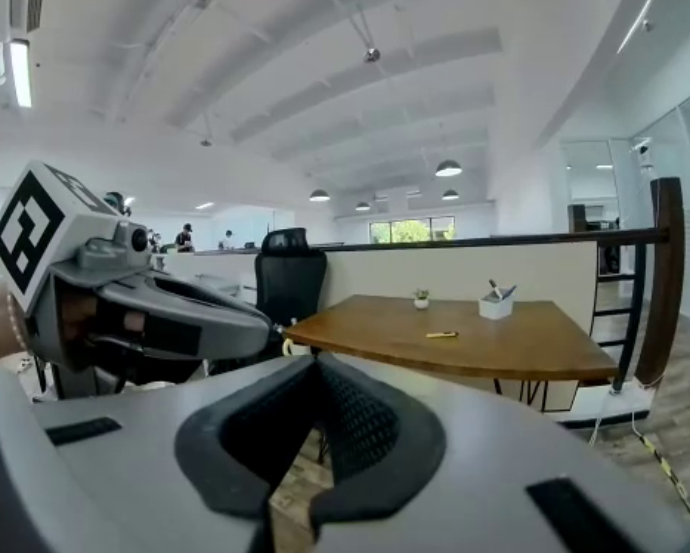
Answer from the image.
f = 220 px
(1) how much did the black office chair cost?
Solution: I can't tell the chair's price from a photo.
(2) Are the camera and the small potted plant seen at (x=420, y=299) less than 0.6 m apart? True or false?
Solution: false
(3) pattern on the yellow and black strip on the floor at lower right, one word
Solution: Striped
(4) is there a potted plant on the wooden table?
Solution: Yes, there's a small one near the back edge of the table.
(5) Find the depth of the white holder seen at (x=494, y=306).
Solution: 0.77 m
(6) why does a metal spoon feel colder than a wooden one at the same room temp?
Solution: Metal conducts heat away from your hand faster than wood does.
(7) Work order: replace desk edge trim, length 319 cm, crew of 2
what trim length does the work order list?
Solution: 319 cm
